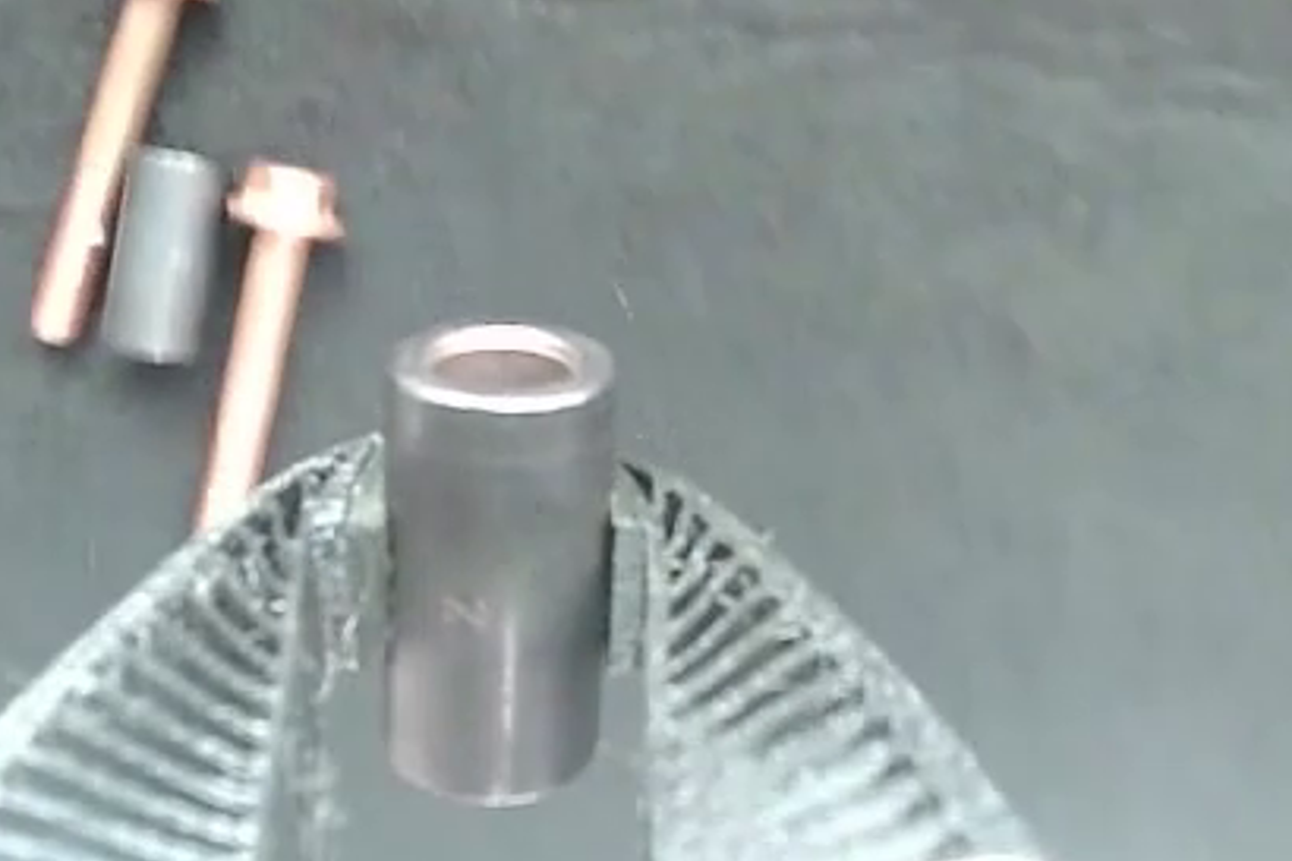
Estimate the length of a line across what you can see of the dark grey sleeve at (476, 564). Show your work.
True span ≈ 1.8 cm
Edge pixels: (389, 564), (609, 564)
Span in pixels = 609 − 389 = 220 px
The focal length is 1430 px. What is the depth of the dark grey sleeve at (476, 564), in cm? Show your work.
Distance = focal length × true span / span in pixels = 1430 × 1.8 / 220 = 11.7 cm
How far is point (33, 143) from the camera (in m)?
0.275
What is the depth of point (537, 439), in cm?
11.1
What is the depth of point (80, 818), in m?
0.086
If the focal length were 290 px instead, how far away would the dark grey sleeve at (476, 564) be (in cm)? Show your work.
Distance = focal length × true span / span in pixels = 290 × 1.8 / 220 = 2.4 cm
